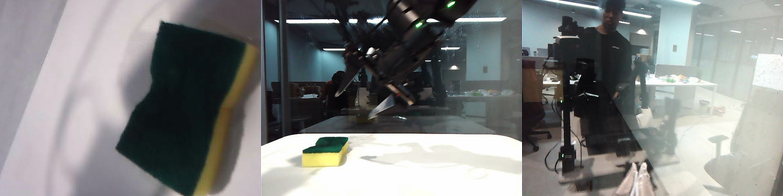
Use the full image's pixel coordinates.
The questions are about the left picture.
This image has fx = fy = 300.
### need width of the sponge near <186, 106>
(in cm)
6.3 cm

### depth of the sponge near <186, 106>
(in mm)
201 mm

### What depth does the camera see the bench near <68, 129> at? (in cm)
31.6 cm

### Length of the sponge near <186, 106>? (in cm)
10.2 cm

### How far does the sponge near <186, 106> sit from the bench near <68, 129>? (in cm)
16.5 cm

